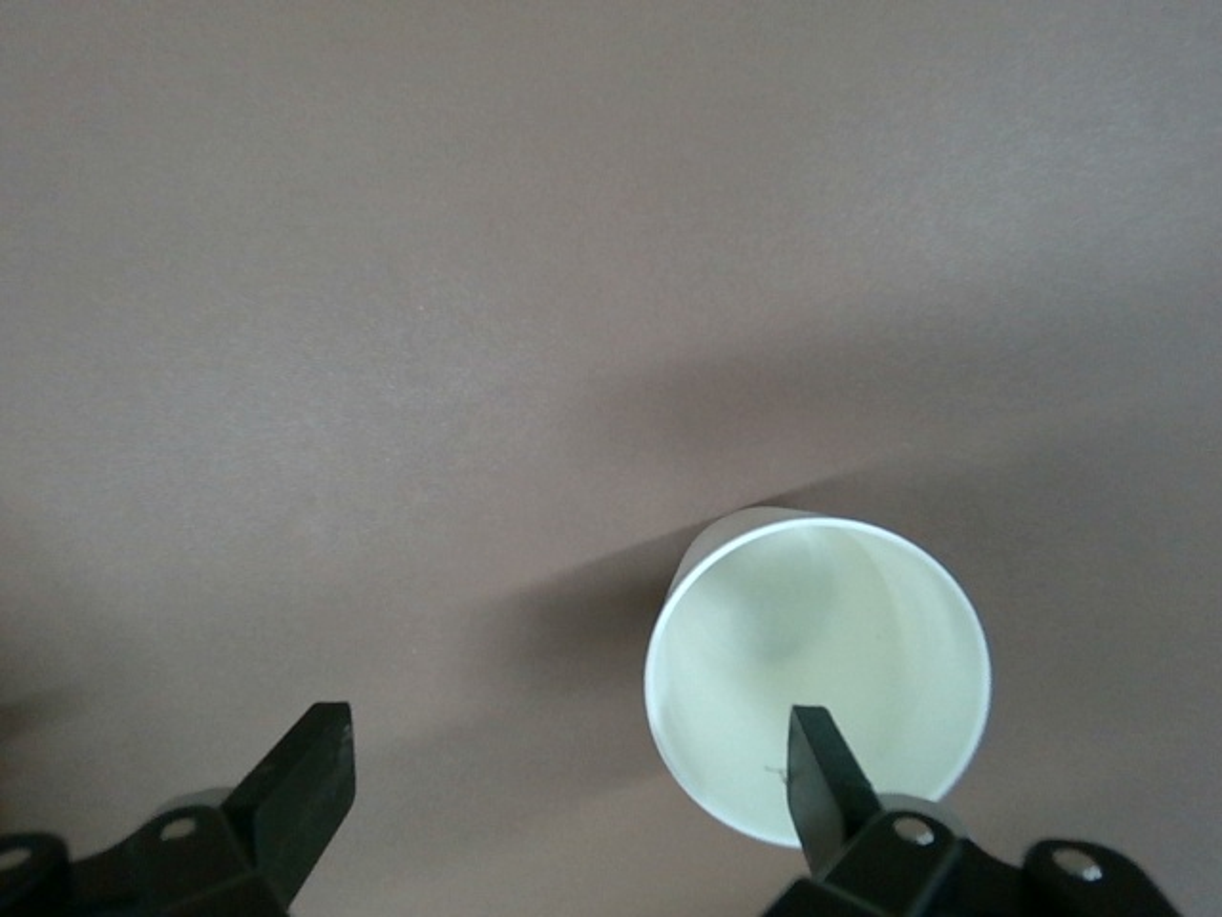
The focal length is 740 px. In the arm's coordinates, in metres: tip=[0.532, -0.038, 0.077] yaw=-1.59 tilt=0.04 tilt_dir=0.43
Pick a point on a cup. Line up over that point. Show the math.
Cup: at (791, 606)
Going straight down, the gripper lands at: (591, 637)
Error right in the picture ~ 0.067 m
Error up in the picture ~ 0.011 m
Picture right, in the arm's axes = (cos(yaw), sin(yaw)) = (cos(-1.59), sin(-1.59)) = (-0.019, -1.000)
Picture up, in the arm's axes = (-sin(yaw), cos(yaw)) = (1.000, -0.019)
Move = error right * picture right + error up * picture up = 0.067 * (-0.019, -1.000) + 0.011 * (1.000, -0.019) = (0.010, -0.067) m
Target = tip + move = (0.532, -0.038) + (0.010, -0.067) = (0.542, -0.105) m
Length of the move = sqrt(0.010**2 + (-0.067)**2) = 0.068 m
Lined up to begin with (within 0.02 m)? 0.068 >= 0.02, so no
